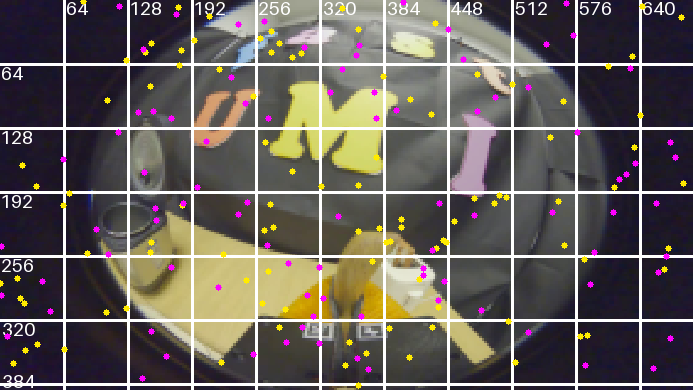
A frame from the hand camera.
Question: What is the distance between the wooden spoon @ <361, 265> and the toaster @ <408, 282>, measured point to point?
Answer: About 25.2 cm.

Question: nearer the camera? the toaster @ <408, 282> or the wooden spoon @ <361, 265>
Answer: The wooden spoon.

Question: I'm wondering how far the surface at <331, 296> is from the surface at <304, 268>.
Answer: About 44.1 cm.

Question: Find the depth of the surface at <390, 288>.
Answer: About 30.5 cm.

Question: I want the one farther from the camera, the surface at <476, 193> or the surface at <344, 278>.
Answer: The surface at <476, 193>.

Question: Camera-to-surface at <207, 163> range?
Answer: About 51.8 cm.

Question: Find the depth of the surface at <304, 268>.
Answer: About 51.0 cm.

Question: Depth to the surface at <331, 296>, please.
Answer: About 10.6 cm.

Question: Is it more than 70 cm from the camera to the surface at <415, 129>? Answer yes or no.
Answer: No.

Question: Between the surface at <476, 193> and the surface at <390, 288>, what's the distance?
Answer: About 43.6 cm.

